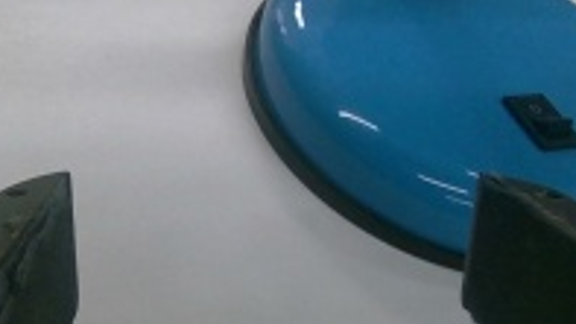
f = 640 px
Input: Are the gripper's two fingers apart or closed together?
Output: Apart
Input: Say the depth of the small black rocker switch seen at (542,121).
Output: About 19.3 cm
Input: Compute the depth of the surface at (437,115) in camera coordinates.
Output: About 18.7 cm
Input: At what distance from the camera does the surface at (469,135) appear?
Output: About 18.5 cm
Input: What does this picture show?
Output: A glossy, rounded blue object with a dark rim and a black switch sits on a pale surface, with two dark gripper fingers at the lower edges of the view.
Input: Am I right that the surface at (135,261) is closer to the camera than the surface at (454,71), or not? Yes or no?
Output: Yes
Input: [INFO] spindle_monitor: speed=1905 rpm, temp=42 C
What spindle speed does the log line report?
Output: The log line reports a spindle speed of 1905 rpm.
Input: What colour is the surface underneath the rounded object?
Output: The surface is a pale greyish white.
